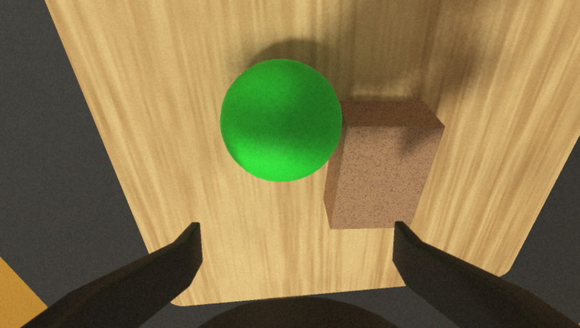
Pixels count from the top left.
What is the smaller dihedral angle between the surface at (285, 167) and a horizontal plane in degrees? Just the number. 12
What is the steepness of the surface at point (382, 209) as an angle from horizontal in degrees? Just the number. 0
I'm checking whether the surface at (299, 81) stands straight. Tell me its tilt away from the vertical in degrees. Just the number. 26
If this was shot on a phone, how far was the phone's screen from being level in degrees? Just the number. 37
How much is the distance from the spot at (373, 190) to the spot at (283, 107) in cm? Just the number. 9.9
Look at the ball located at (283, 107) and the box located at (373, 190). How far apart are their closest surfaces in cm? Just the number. 0.5
